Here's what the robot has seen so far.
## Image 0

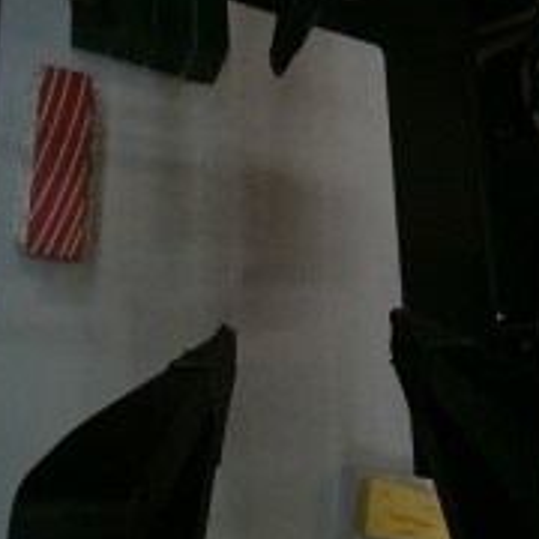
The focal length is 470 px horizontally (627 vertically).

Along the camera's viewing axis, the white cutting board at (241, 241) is 33.5 cm out.
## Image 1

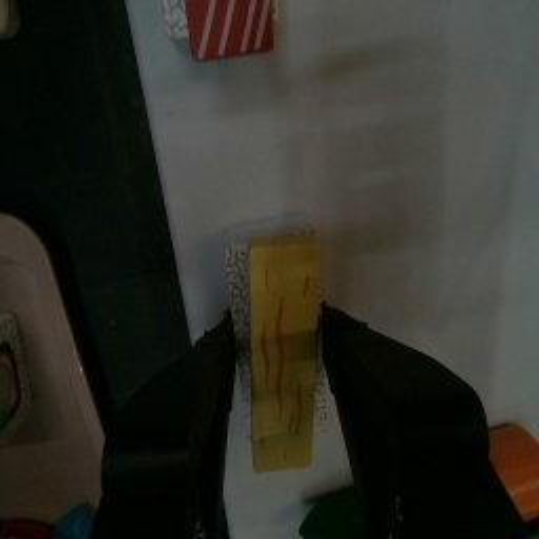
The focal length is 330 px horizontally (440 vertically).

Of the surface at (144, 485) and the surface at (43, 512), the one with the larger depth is the surface at (43, 512).
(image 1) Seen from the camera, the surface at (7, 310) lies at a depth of 14.7 cm.
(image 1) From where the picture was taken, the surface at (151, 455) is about 6.9 cm away.
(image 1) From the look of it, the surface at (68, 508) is 18.4 cm from the camera.
